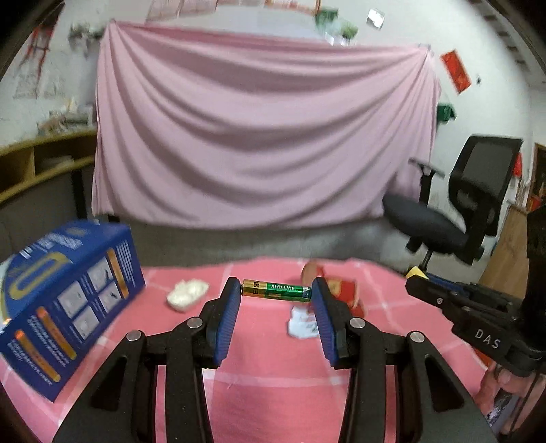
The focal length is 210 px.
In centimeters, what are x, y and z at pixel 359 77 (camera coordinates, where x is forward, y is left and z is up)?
(76.7, -41.9, 75.4)

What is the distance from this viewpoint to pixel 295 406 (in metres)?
0.106

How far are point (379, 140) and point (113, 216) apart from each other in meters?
1.476

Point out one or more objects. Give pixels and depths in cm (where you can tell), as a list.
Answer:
- sachet (302, 324): 19.1 cm
- pink checked tablecloth (266, 358): 14.6 cm
- blue carton (65, 300)
- cup (345, 290): 21.2 cm
- white plastic case (188, 293): 18.6 cm
- pink sheet (259, 136): 83.4 cm

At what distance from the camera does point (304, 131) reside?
84.6cm

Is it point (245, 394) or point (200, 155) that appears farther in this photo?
point (200, 155)

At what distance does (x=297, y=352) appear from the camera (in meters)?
0.156

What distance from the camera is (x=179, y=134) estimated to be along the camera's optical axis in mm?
773

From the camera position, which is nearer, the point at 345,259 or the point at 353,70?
the point at 353,70

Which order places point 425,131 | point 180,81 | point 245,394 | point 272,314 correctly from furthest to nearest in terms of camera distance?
1. point 425,131
2. point 180,81
3. point 272,314
4. point 245,394

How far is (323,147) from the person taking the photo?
0.898 m

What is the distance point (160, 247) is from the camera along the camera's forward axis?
1069 mm

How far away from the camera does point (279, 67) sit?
2.354 ft

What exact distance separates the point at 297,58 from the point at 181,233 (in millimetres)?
1052

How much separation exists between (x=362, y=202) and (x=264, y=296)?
1039mm

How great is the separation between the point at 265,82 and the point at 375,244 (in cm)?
110.1

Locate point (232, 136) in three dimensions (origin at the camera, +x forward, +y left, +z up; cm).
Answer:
(81.7, 17.8, 39.8)

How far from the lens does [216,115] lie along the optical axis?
762mm
